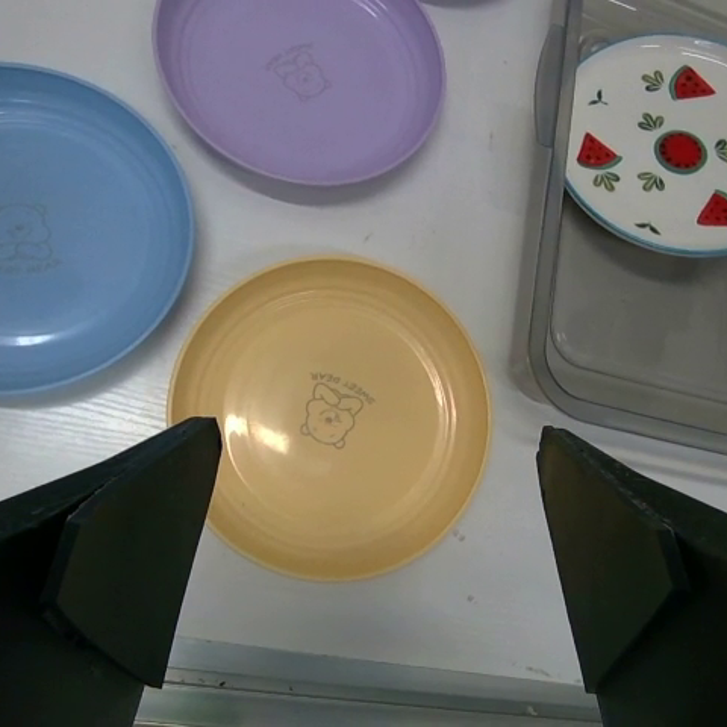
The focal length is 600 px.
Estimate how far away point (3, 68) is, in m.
0.35
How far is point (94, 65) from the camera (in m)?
0.38
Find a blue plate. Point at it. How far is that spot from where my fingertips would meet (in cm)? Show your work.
Where the fingertips would meet: at (374, 435), depth ≈ 14.9 cm
Blue plate: at (28, 227), depth ≈ 35.2 cm
Ahead = object depth - fingertip depth = 35.2 - 14.9 = 20.3 cm
Right of the fingertips ≈ -21.5 cm
Down from the fingertips ≈ -10.1 cm
Total distance = √(ahead² + right² + down²) = √(20.3² + (-21.5)² + (-10.1)²) = 31.2 cm
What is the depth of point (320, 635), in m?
0.36
